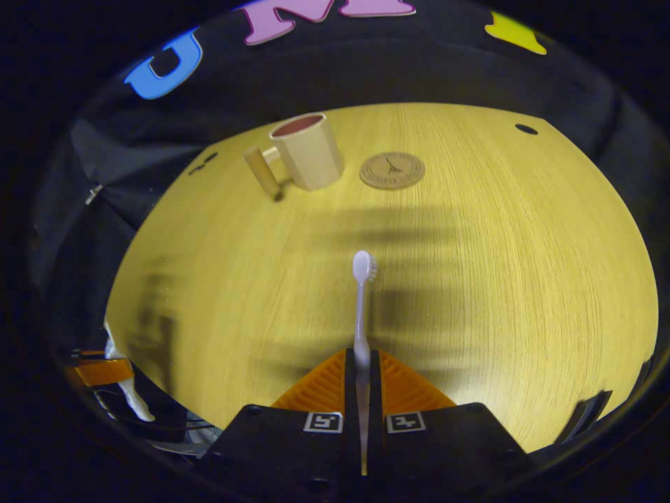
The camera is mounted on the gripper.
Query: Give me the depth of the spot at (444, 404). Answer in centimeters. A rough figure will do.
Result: 7 centimeters
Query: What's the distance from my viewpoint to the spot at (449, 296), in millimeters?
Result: 170 millimeters
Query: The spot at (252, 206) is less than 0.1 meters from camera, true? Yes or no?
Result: no
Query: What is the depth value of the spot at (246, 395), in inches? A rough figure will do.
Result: 6 inches
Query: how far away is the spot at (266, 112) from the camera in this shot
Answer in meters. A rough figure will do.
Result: 0.51 meters
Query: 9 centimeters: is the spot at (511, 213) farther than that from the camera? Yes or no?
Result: yes
